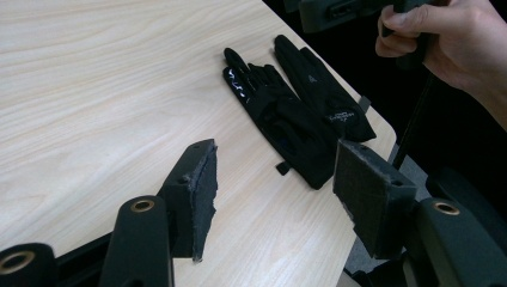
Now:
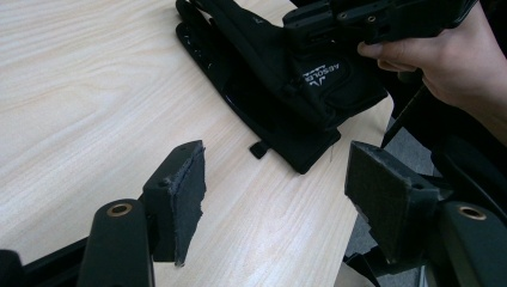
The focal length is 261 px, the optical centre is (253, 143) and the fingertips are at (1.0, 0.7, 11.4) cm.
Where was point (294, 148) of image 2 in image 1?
[311, 168]
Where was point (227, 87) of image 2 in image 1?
[261, 118]
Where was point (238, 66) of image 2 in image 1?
[269, 101]
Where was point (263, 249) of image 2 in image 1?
[285, 244]
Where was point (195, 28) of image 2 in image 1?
[238, 70]
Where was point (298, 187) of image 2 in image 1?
[313, 199]
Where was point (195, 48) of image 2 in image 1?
[237, 86]
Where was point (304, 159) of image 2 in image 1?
[318, 177]
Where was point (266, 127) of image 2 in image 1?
[289, 150]
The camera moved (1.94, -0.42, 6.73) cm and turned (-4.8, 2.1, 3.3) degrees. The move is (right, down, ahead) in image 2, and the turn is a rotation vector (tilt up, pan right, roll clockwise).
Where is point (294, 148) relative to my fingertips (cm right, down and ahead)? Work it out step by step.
Match in image 1: (311, 168)
Lens distortion: small
Without the rotation = (311, 168) rotated by (4.8, -2.1, -3.3) degrees = (302, 143)
Shift in x = 302 − 294 = 8 px, too small to triangulate
Depth ≈ 23.9 cm
Right of the camera = (x − centre x) × depth ÷ focal length = (294 − 253) × 23.9 ÷ 261 = 3.8 cm
Down from the camera = (y − centre y) × depth ÷ focal length = (148 − 143) × 23.9 ÷ 261 = 0.5 cm
From the fingertips = (right, down, depth) − fingertips = (3.8, 0.5, 23.9) − (1.0, 0.7, 11.4) = (2.8, -0.2, 12.5) cm
If I closed now, would that point be between the fingertips? no
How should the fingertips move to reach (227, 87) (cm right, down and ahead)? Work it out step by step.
Match in image 1: (261, 118)
Lens distortion: small
Without the rotation = (261, 118) rotated by (4.8, -2.1, -3.3) degrees = (249, 96)
Shift in x = 249 − 227 = 22 px
Pixels from centre = 249 − 253 = -4 px
Depth = (focal length × move right − pixels from centre × move ahead) ÷ shift = (261 × 1.94 − (-4) × 6.73) ÷ 22 = (506.34 − (-26.92)) ÷ 22 = 533.26 ÷ 22 = 24.2 cm
Right of the camera = (x − centre x) × depth ÷ focal length = (227 − 253) × 24.2 ÷ 261 = -2.4 cm
Down from the camera = (y − centre y) × depth ÷ focal length = (87 − 143) × 24.2 ÷ 261 = -5.2 cm
From the fingertips = (right, down, depth) − fingertips = (-2.4, -5.2, 24.2) − (1.0, 0.7, 11.4) = (-3.4, -5.9, 12.8) cm
If I closed now, would that point be between the fingertips? no
